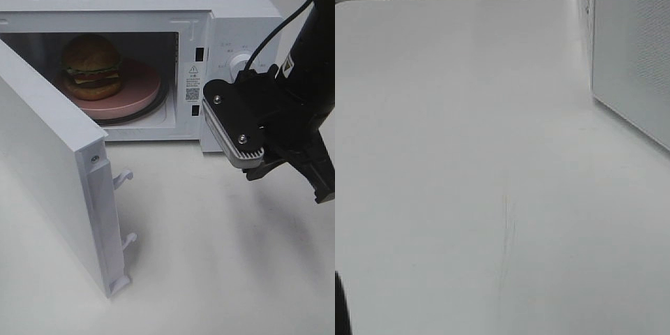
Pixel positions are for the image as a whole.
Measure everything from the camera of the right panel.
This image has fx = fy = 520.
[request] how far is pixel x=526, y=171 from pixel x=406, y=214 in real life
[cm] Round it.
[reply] 12 centimeters
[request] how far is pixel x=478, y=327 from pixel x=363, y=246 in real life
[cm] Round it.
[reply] 13 centimeters
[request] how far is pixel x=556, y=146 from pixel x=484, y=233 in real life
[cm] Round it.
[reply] 12 centimeters
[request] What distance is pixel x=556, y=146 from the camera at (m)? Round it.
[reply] 0.51 meters
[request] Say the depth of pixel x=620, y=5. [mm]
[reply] 442 millimeters
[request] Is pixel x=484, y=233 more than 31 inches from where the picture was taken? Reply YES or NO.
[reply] NO
